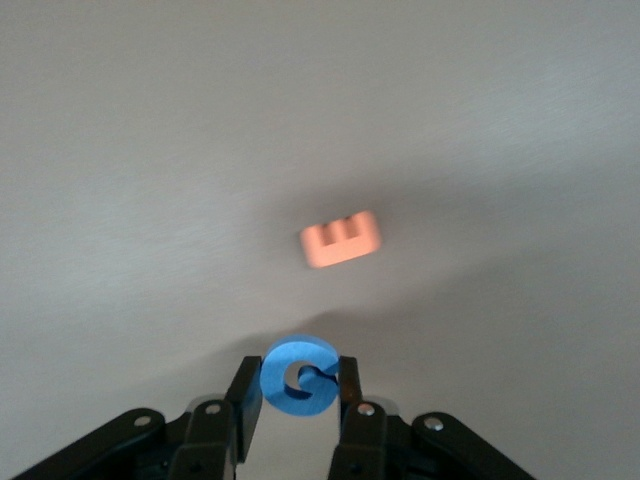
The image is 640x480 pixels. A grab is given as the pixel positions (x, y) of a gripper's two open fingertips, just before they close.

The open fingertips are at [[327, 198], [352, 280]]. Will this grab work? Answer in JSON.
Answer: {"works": true}

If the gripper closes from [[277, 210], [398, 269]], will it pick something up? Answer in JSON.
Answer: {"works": false, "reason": "slips"}

